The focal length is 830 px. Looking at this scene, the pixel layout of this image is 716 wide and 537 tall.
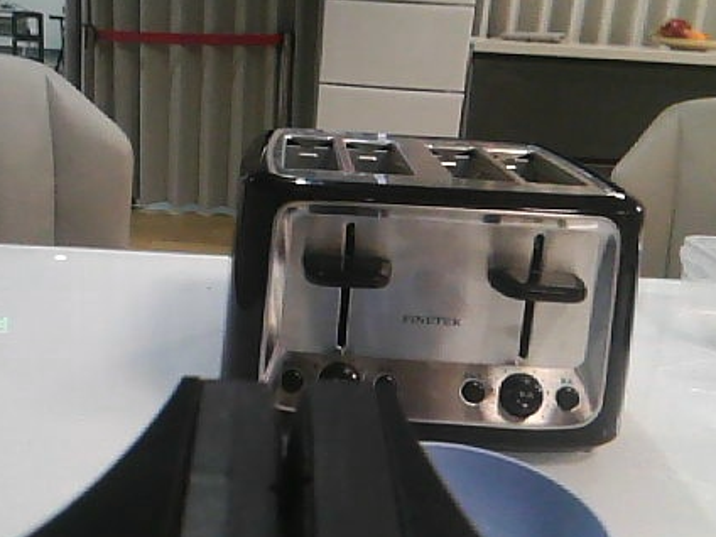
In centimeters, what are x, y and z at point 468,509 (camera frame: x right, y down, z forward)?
(5.6, 12.4, 43.7)

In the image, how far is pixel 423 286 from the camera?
1.686 ft

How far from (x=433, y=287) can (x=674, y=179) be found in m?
1.453

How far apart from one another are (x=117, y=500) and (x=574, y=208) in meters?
0.454

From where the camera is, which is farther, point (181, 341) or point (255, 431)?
point (181, 341)

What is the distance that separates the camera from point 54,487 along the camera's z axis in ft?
1.529

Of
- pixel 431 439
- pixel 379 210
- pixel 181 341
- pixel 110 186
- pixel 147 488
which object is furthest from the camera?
pixel 110 186

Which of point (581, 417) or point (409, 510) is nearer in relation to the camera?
point (409, 510)

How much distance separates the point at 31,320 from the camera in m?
0.699

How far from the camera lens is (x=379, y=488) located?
0.090 meters

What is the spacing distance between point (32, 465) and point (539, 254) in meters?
0.329

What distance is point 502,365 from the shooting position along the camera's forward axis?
533mm

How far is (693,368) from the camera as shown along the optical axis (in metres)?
0.730

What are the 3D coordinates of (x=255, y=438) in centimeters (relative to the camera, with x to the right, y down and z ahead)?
(-1.2, 2.1, 10.0)

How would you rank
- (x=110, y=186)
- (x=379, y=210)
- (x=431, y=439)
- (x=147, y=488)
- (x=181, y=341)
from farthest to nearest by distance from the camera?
(x=110, y=186)
(x=181, y=341)
(x=431, y=439)
(x=379, y=210)
(x=147, y=488)

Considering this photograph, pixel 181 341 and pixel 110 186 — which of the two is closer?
pixel 181 341

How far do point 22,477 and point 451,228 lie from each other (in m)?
0.292

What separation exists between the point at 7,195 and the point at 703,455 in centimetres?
137.0

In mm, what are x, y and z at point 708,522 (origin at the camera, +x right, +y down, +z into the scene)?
(202, 147, 505)

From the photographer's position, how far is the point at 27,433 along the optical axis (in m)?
0.520

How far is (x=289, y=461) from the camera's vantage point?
0.101 meters

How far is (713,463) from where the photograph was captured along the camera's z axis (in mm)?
573

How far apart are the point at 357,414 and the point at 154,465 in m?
0.027
